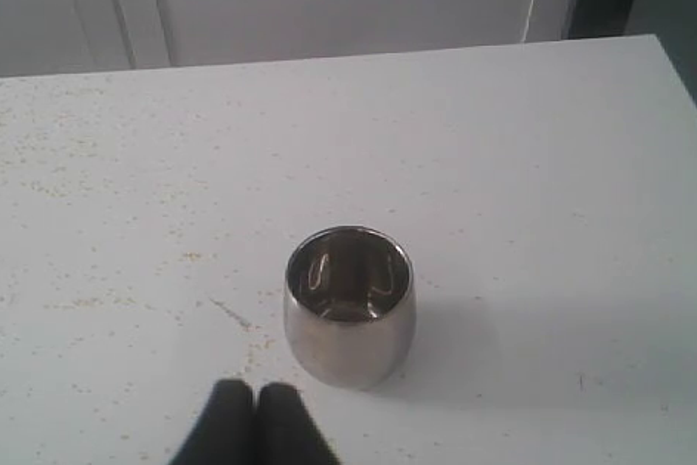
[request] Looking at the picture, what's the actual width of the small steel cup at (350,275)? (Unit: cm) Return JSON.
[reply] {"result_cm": 7.3}
